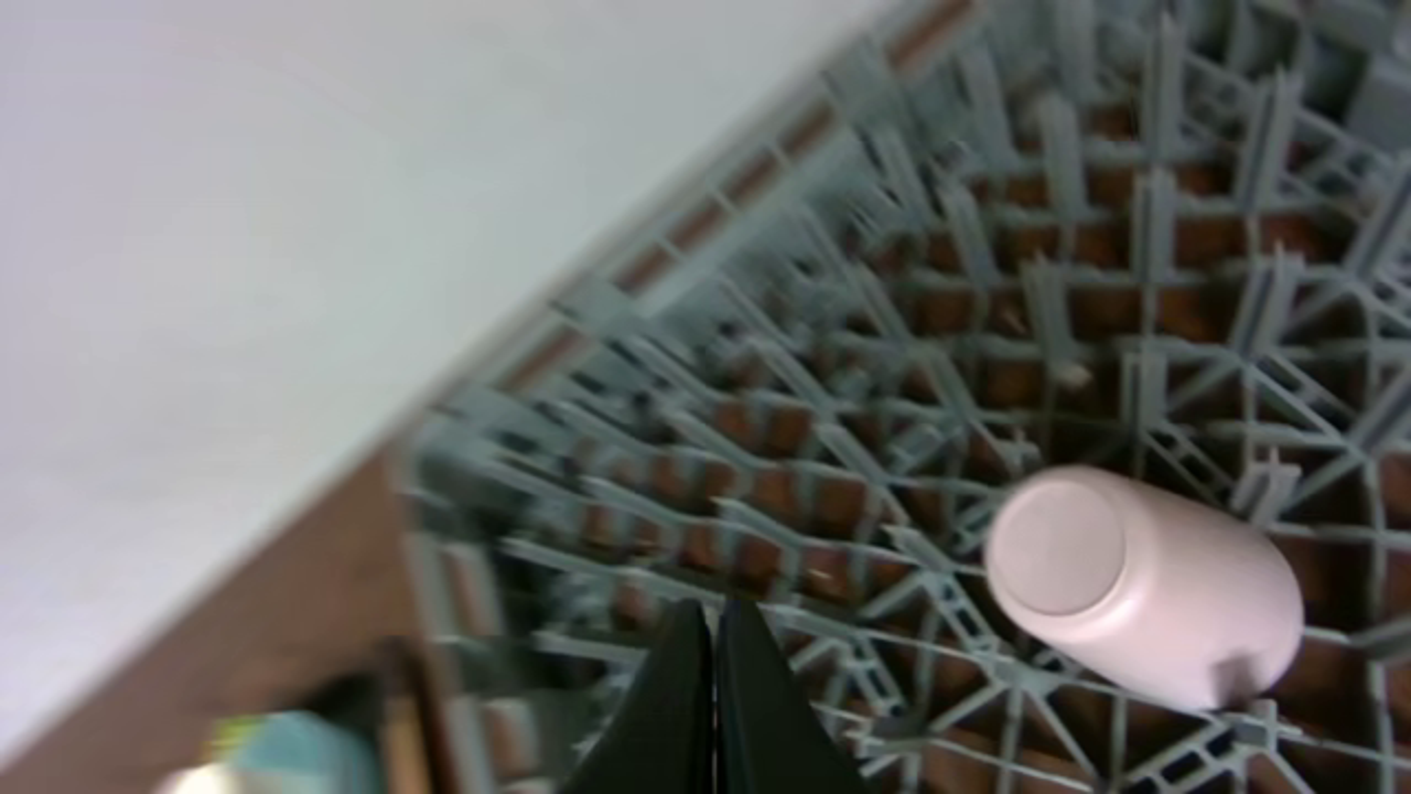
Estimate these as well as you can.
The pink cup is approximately 64 millimeters in width.
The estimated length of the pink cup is 109 millimeters.
